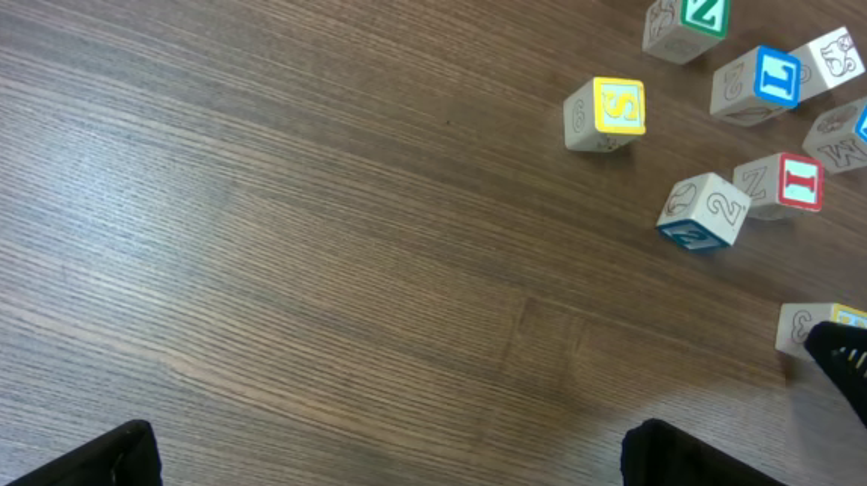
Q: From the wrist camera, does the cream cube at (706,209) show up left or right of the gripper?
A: Going by the photo, right.
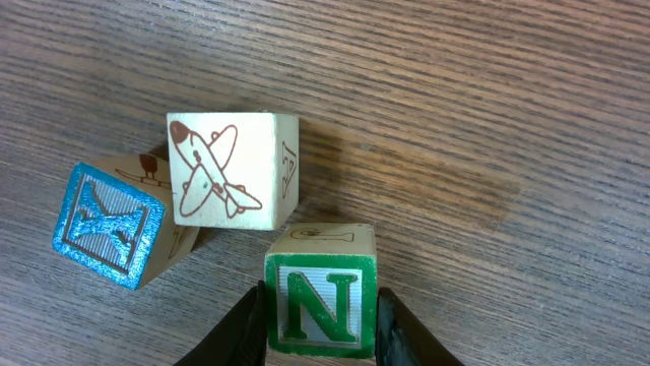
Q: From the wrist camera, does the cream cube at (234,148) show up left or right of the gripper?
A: Going by the photo, left.
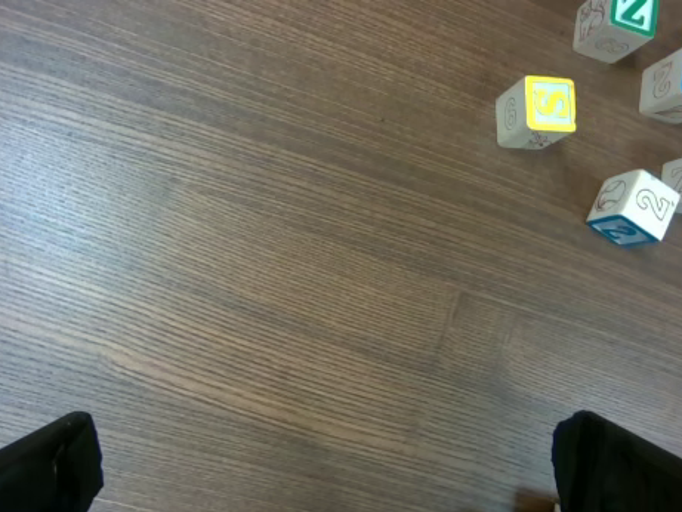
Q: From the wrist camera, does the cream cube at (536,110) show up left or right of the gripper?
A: Going by the photo, right.
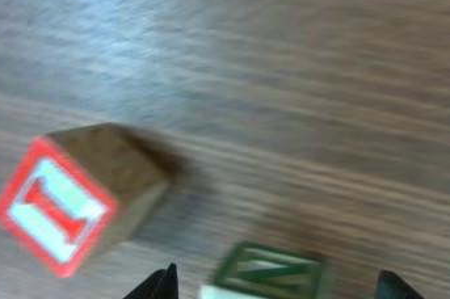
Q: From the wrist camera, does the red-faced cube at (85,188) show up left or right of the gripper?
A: Going by the photo, left.
